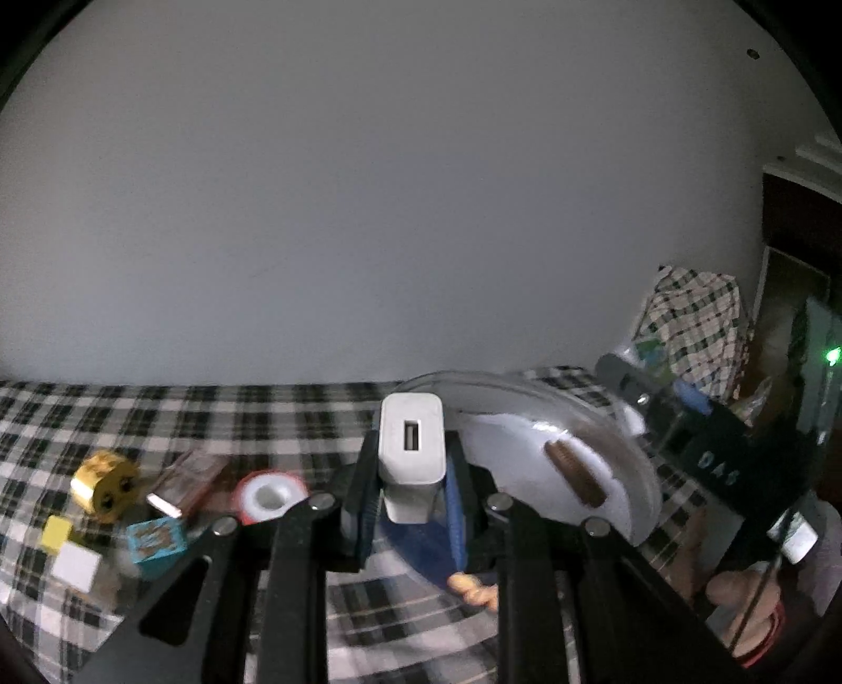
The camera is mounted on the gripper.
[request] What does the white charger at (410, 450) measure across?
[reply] 2.2 centimetres
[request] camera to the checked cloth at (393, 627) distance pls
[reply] 14.9 centimetres
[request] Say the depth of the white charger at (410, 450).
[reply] 11.0 centimetres
